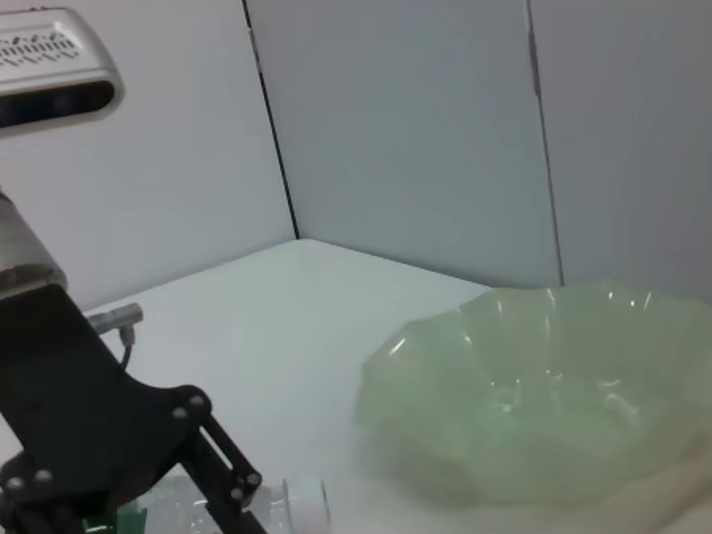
Looking at this photo, is point column 654, row 528 farther from the camera than point column 689, row 368? Answer in JSON.

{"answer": false}

How much distance separates the camera from point column 298, row 338, in centimeters? Answer in JSON.

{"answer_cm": 78.4}

Which is closer to the camera if you compare point column 8, row 348 and point column 334, row 447? Answer in JSON.

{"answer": "point column 8, row 348"}

I'm checking: point column 290, row 315 further than 48cm from the camera? Answer in JSON.

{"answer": true}

Point column 325, row 111 — depth, in centimeters? Answer in JSON.

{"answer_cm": 94.7}

In the actual world, point column 298, row 338 is how far from point column 654, row 528, in centimeters? Answer in JSON.

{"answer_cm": 38.3}

